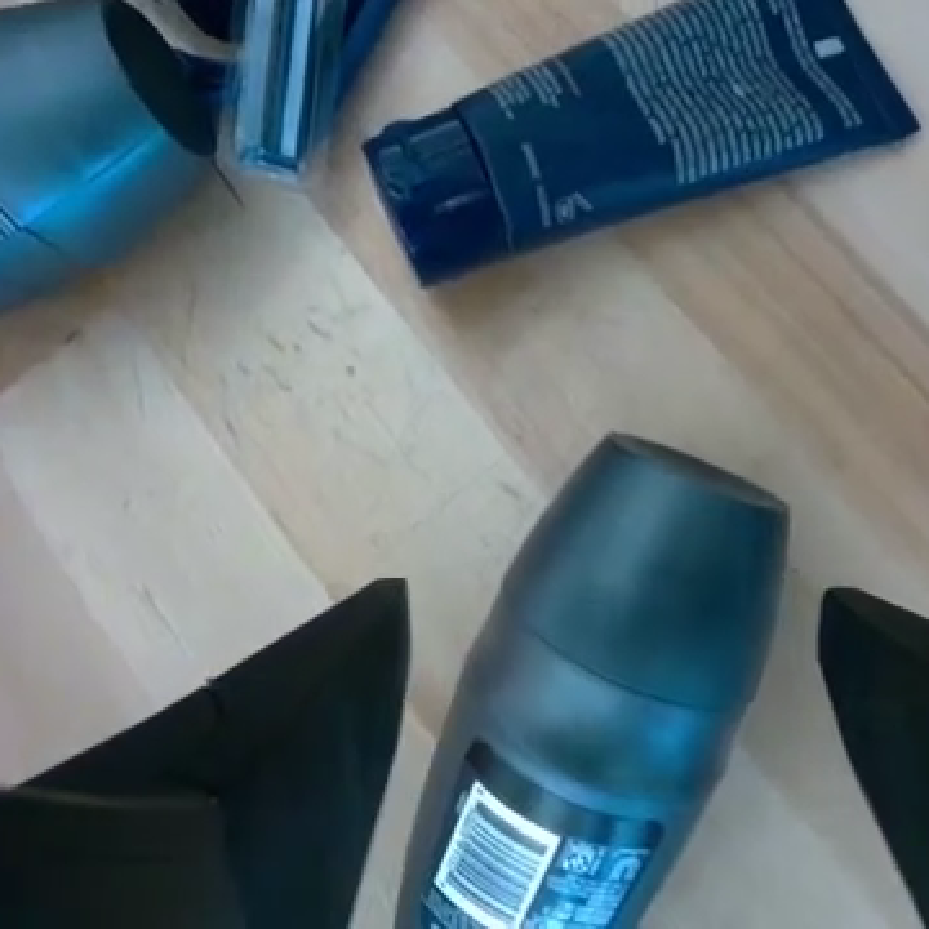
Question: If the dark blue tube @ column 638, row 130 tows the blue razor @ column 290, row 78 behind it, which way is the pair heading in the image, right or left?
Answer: right

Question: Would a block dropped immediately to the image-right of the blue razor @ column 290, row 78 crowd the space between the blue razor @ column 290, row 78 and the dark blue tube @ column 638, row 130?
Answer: yes

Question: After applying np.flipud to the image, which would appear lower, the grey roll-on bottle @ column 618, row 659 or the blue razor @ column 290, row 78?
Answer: the blue razor

